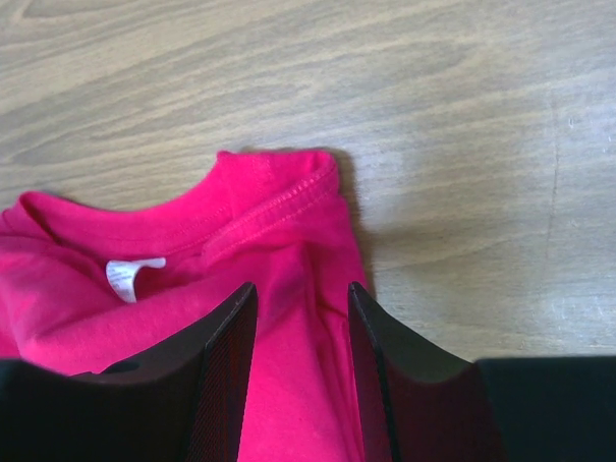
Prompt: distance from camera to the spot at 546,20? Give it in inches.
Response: It's 5.3 inches away.

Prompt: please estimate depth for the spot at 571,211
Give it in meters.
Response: Its depth is about 0.144 meters.

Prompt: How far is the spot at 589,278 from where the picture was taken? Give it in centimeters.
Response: 14.6 centimeters, roughly.

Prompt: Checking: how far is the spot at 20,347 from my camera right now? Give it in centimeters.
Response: About 19.0 centimeters.

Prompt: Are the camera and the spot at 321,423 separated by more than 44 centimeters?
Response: No.

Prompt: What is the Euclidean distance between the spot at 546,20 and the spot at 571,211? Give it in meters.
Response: Roughly 0.067 meters.

